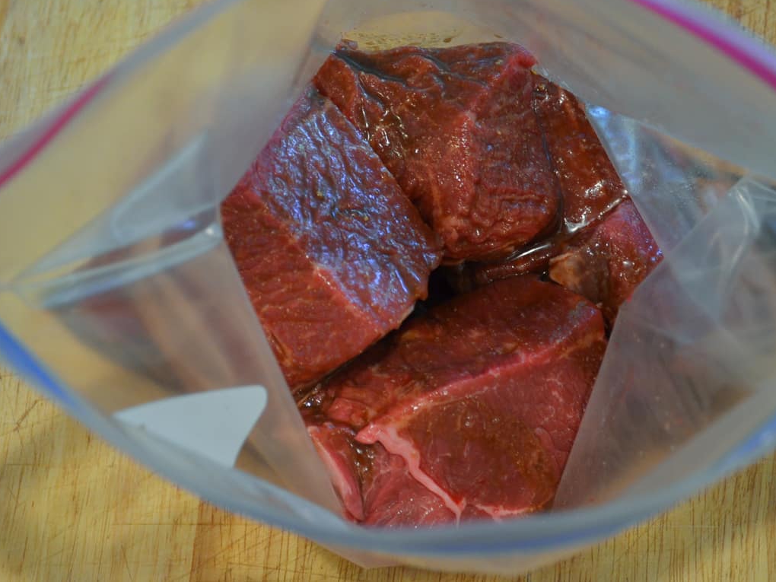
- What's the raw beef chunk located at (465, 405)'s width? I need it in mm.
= 65
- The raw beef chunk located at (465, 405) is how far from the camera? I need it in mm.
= 332
